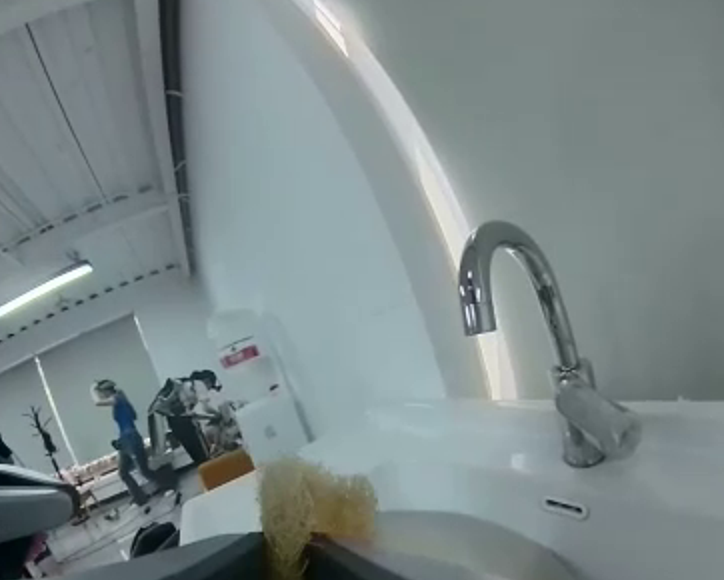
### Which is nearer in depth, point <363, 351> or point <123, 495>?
Point <363, 351>.

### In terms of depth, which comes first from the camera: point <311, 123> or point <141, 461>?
Point <311, 123>.

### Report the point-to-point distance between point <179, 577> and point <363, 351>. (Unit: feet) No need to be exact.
2ft.

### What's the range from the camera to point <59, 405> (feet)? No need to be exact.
7ft.

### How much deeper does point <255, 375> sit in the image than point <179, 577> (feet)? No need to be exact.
4ft.

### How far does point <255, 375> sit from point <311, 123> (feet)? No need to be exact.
3ft.

